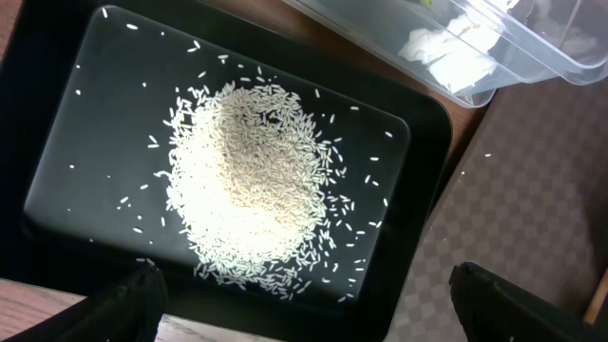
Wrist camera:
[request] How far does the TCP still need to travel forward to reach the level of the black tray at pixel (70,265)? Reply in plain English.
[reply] The approach depth from the fingertips to the black tray at pixel (70,265) is about 3.3 inches.
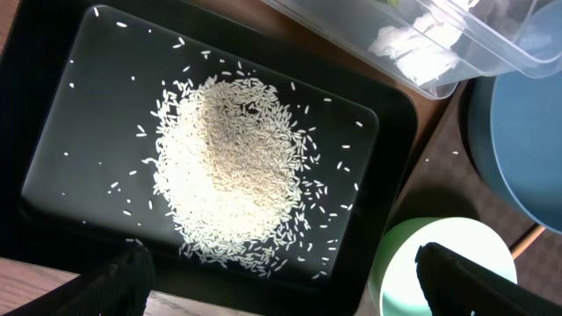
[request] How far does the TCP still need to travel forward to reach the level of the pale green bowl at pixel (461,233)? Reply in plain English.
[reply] The approach depth from the fingertips to the pale green bowl at pixel (461,233) is about 4.6 inches.
